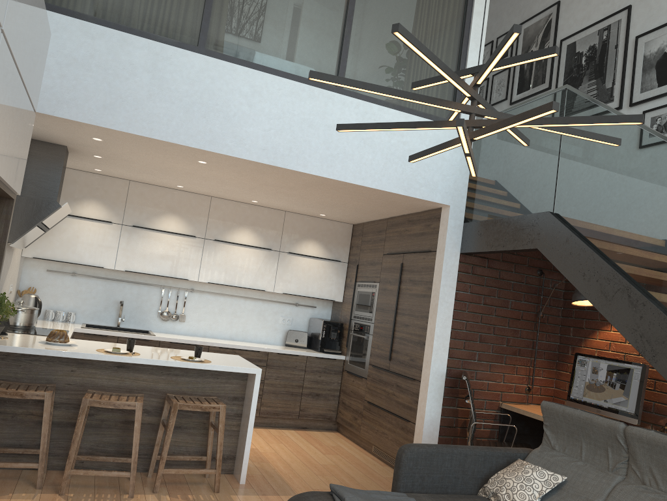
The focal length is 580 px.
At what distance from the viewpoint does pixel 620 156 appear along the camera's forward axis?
3673 millimetres

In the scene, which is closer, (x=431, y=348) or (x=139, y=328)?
(x=431, y=348)

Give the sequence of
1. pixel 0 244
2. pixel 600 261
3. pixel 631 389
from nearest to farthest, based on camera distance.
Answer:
1. pixel 0 244
2. pixel 600 261
3. pixel 631 389

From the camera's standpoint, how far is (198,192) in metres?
6.25

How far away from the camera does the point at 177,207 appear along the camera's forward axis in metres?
6.21

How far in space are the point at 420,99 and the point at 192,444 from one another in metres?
3.38

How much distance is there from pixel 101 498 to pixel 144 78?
2833 millimetres

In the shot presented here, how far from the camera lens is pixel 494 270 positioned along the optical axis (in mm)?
5206

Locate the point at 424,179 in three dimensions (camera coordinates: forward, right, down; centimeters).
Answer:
(496, 78, -61)

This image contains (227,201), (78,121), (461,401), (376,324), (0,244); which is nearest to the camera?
(0,244)

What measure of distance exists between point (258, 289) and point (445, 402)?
8.26 ft

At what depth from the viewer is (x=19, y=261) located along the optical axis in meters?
5.58

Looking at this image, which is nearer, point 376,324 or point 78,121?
point 78,121

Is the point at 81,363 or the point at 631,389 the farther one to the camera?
the point at 631,389

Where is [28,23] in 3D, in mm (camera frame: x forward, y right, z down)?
(2131, -1126, -837)

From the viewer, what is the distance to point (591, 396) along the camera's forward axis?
15.7 ft

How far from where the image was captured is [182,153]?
14.7 feet

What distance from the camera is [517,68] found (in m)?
6.70

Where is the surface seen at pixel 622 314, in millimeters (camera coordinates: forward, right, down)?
(3414, 1707, 379)

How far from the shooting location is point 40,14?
2.35 metres

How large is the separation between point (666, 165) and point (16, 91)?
131 inches

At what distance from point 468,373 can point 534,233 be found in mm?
1486

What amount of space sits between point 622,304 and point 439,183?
2.00 metres
